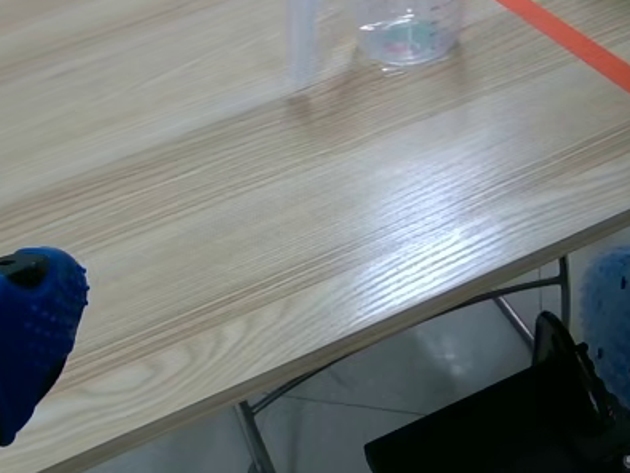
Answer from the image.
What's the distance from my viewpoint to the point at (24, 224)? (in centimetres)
39.5 cm.

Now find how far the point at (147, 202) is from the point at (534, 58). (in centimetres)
27.7 cm.

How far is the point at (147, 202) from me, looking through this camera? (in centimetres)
39.3 cm.

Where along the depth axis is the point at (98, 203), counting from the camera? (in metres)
0.399 m.

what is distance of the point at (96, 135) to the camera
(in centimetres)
44.7 cm.

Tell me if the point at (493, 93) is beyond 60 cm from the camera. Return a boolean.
False

